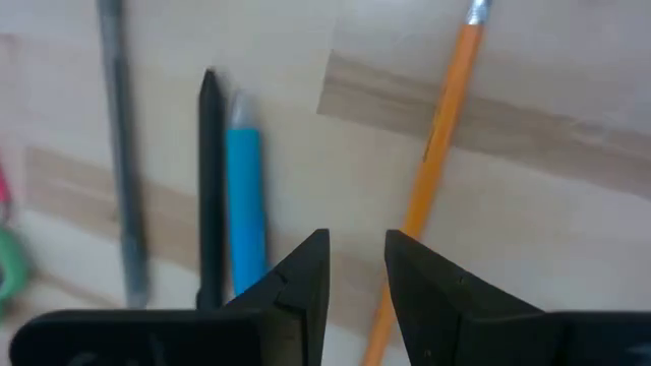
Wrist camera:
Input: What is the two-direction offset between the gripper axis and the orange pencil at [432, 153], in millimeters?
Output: Right: 29 millimeters, up: 24 millimeters
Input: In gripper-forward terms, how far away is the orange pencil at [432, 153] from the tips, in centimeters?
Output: 2.5 centimeters
